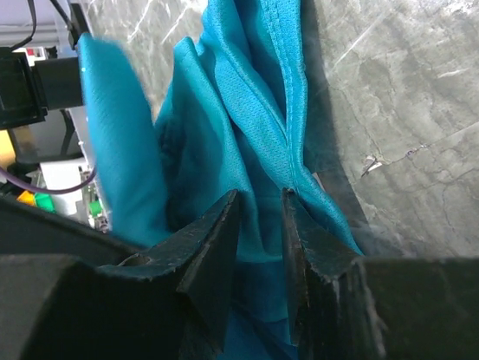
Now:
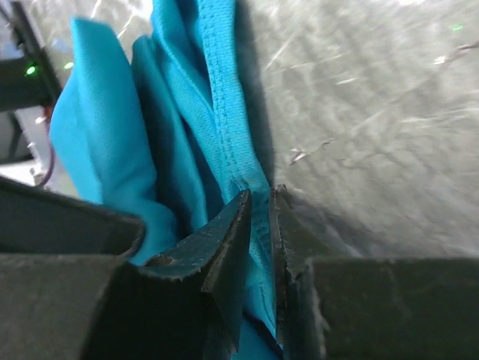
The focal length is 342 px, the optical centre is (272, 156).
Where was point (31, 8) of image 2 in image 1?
[88, 9]
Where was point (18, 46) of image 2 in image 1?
[74, 47]
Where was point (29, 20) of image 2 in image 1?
[86, 21]
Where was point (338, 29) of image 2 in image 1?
[445, 7]
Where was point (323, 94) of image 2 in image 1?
[415, 89]
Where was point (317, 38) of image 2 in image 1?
[413, 20]
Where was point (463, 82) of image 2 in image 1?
out of view
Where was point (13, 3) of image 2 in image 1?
[72, 6]
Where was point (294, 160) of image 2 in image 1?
[368, 169]
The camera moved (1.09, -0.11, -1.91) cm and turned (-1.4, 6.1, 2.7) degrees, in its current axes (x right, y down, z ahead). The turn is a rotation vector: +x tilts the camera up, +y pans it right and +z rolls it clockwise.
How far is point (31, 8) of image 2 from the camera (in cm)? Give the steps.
In image 1: (88, 9)
Lens distortion: small
With the camera's turn undone = (88, 9) rotated by (1.4, -6.1, -2.7) degrees = (28, -1)
Shift in y = -1 - 8 = -9 px, too small to triangulate
Estimated depth ~ 40.0 cm
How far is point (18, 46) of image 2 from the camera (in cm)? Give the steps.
In image 1: (74, 47)
Lens distortion: small
With the camera's turn undone = (74, 47) rotated by (1.4, -6.1, -2.7) degrees = (14, 40)
Shift in y = 40 - 46 = -6 px, too small to triangulate
Estimated depth ~ 44.6 cm
